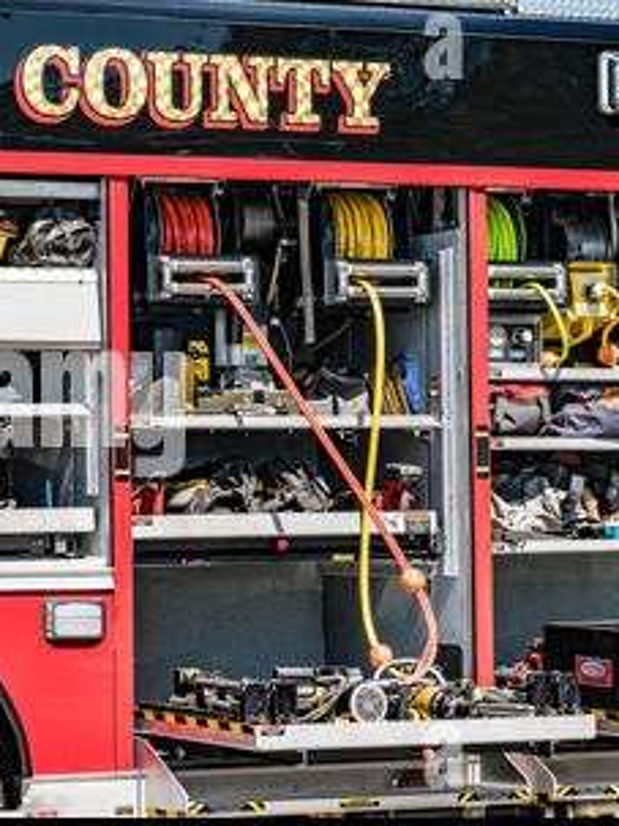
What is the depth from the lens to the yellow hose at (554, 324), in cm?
1471.9
